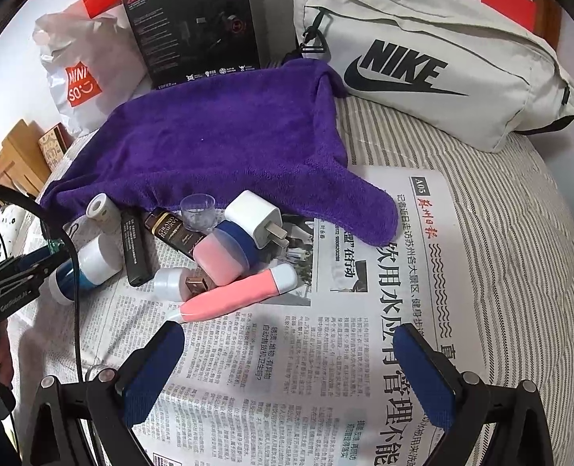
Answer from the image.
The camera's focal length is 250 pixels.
What's the distance from my viewpoint to the spot at (x=370, y=232)? Give it in millimetres.
=> Approximately 157 millimetres.
What's the distance from my viewpoint to the spot at (x=376, y=110)? Give it in millimetres.
=> Approximately 261 millimetres.
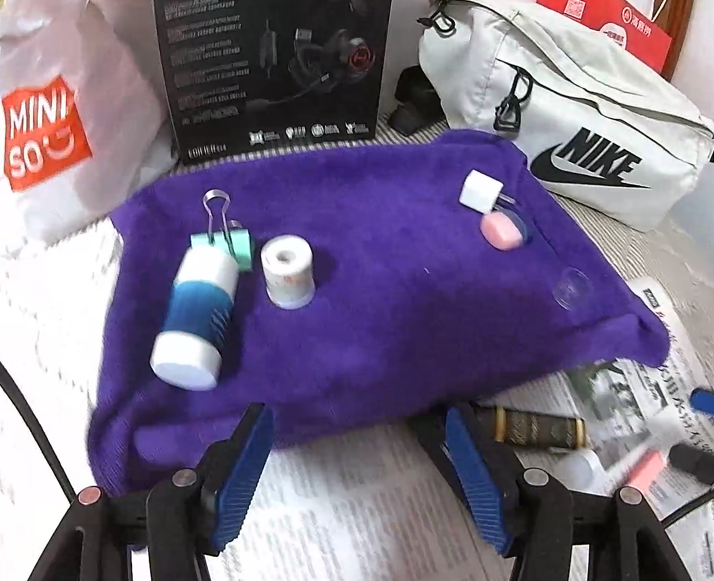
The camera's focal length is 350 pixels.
What's the distance from my viewpoint to the spot at (x=579, y=92)? Give it in millimetres.
=> Approximately 248 millimetres.
What's the distance from my viewpoint to the spot at (x=401, y=336)? Give it in millimetres.
=> Approximately 198 millimetres.
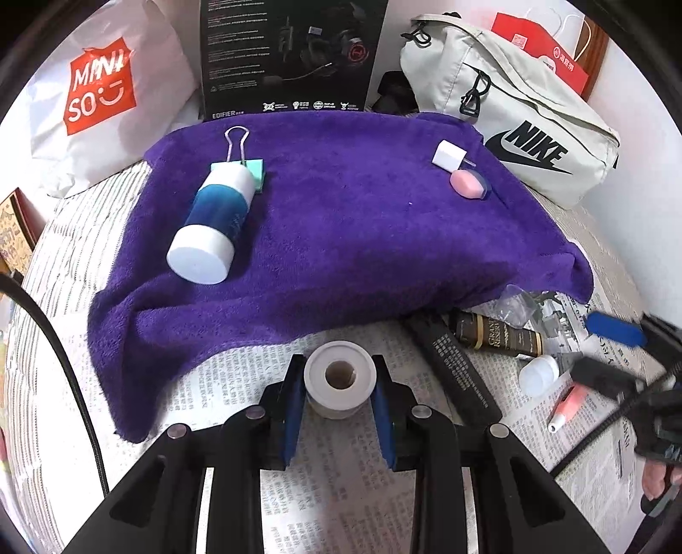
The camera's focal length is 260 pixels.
What's the distance from my viewpoint to the spot at (x=142, y=168)? Give it in millimetres.
=> Approximately 203 millimetres.
What's the distance from my viewpoint to the spot at (x=419, y=228)? Give it in millimetres.
=> Approximately 183 millimetres.
